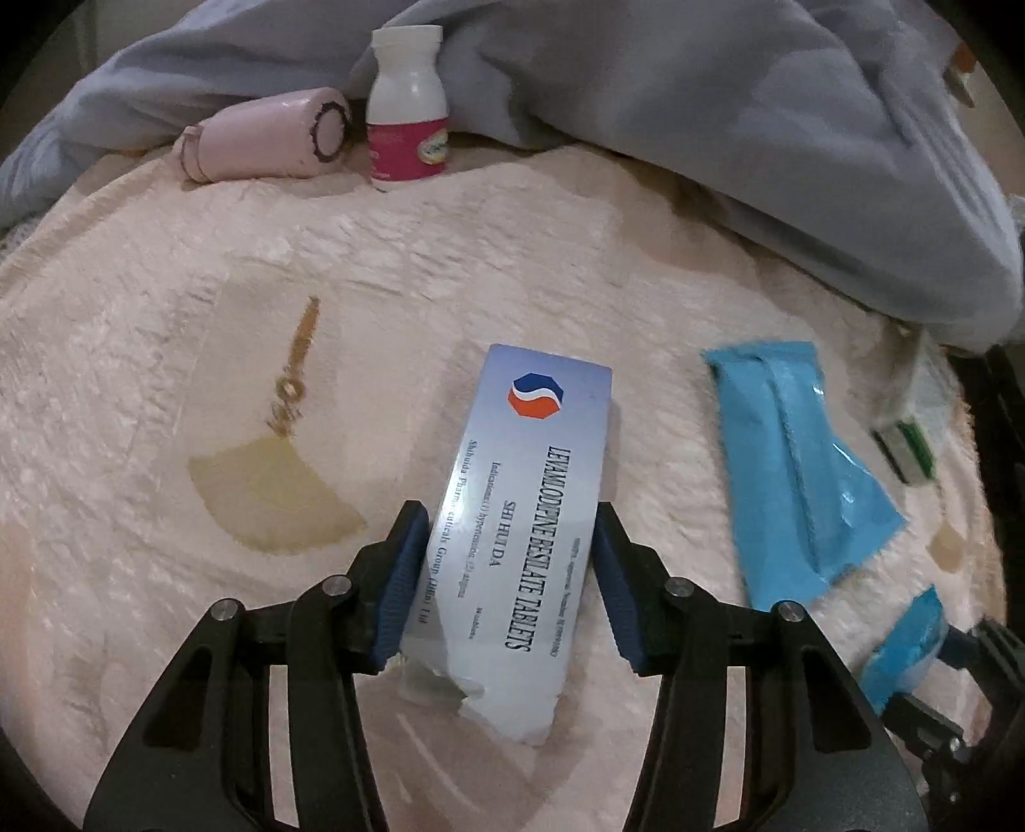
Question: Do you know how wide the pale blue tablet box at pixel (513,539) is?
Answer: Probably around 4.4cm.

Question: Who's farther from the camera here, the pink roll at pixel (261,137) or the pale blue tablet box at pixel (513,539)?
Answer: The pink roll lies farther out.

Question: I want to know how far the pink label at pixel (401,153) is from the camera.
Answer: That's 18.5cm.

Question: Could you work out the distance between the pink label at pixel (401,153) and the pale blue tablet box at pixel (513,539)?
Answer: About 21.2cm, straight-line.

